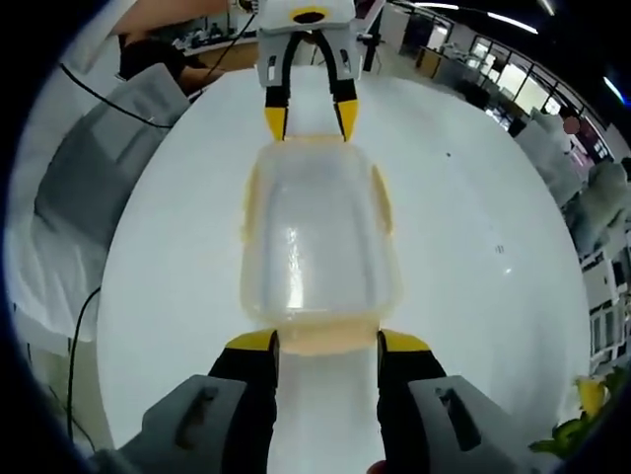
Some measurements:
camera to the container at pixel (317, 242) distance pls
Measure in millimetres.
214 mm
So how far away from us is the spot at pixel (473, 173) in this picture in millimetres?
329 mm
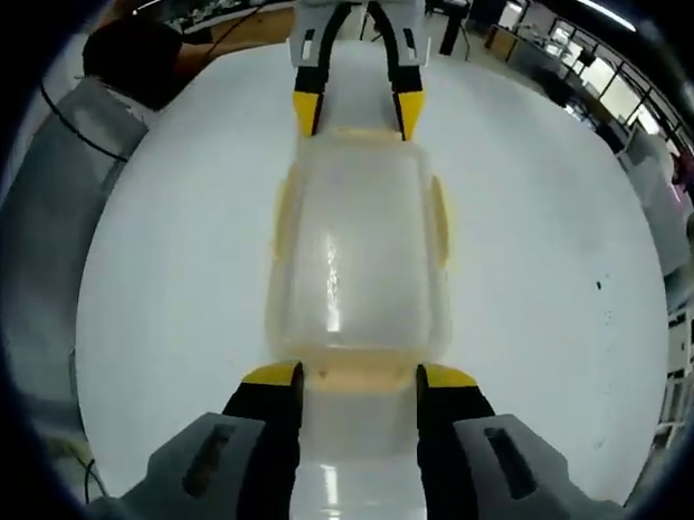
camera to the spot at pixel (331, 452) distance pls
Measure in millimetres.
107 mm
So how far away from us is the container at pixel (357, 252) in this picture in millimetres?
150 mm
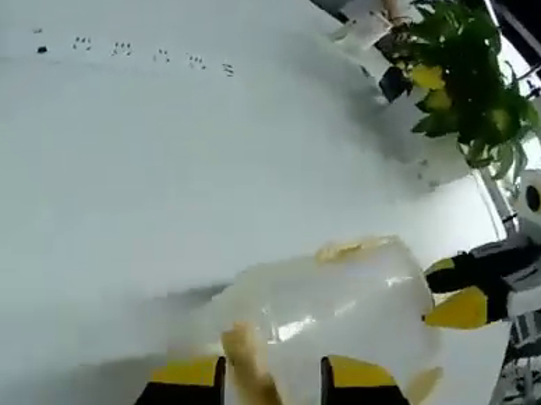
camera to the spot at pixel (46, 273) distance pls
Measure in millimetres.
131 mm
So how far away from us is the white table at pixel (42, 183) in this picture in millimetres?
150 mm
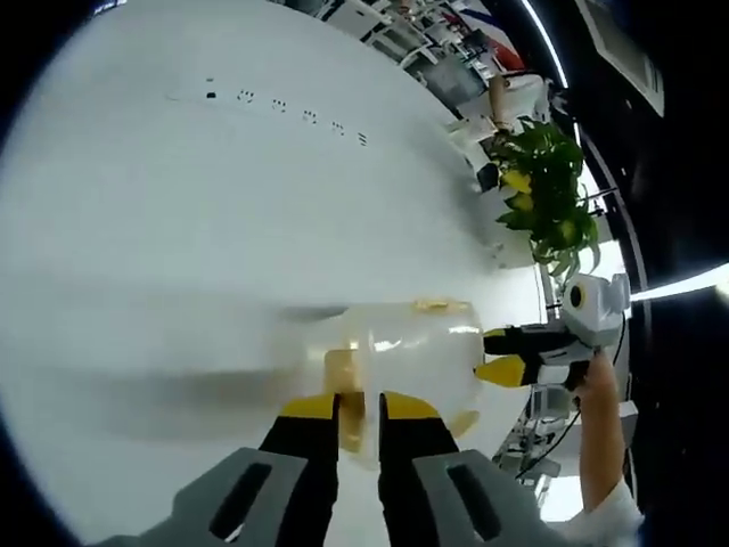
camera to the white table at pixel (204, 228) distance pls
Measure in millimetres.
147 mm
So how far away from us is the spot at pixel (414, 164) in this picture in millimetres?
374 mm
